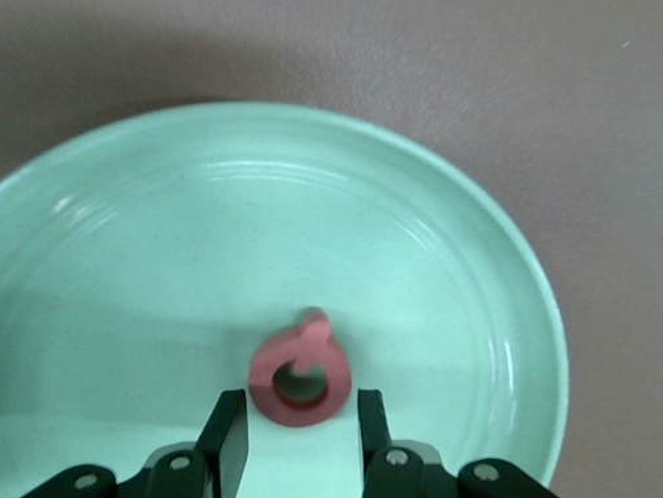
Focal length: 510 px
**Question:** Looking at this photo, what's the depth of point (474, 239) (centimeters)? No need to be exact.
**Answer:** In this image, the depth of point (474, 239) is roughly 15 centimeters.

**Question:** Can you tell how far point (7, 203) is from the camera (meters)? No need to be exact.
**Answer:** The camera sees point (7, 203) at a depth of 0.12 meters.

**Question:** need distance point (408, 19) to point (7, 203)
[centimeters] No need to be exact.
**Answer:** distance from point (408, 19) to point (7, 203) is roughly 12 centimeters

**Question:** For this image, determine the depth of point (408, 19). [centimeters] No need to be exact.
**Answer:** The z-distance from the camera to point (408, 19) is 15 centimeters.

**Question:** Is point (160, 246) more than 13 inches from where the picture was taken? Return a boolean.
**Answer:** False

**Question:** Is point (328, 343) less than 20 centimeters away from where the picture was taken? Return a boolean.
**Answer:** True

